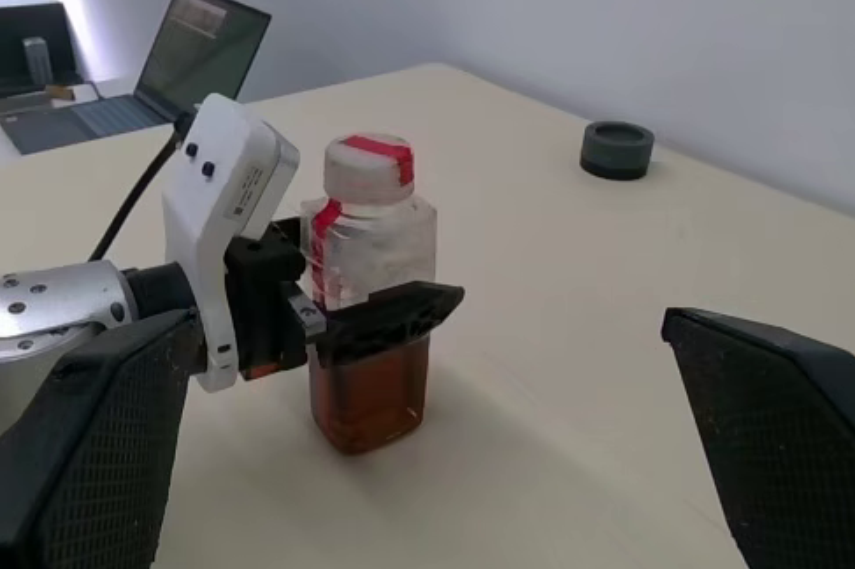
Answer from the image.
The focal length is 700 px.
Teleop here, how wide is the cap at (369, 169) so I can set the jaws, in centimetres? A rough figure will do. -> Close to 4 cm.
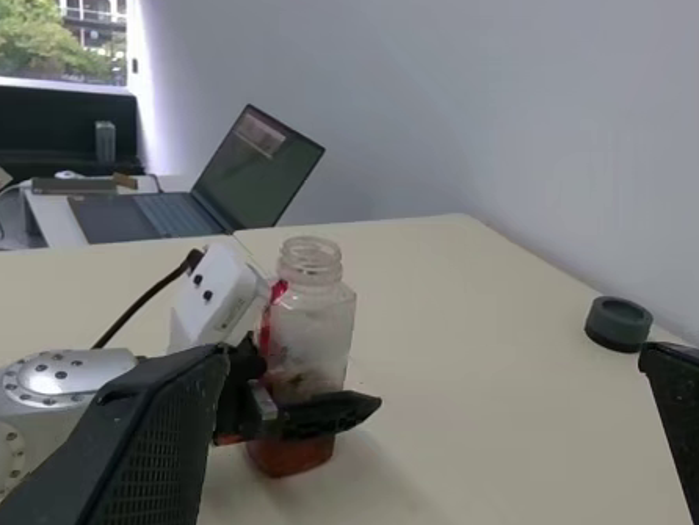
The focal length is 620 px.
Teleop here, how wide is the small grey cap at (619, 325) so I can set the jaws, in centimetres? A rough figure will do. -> Close to 6 cm.
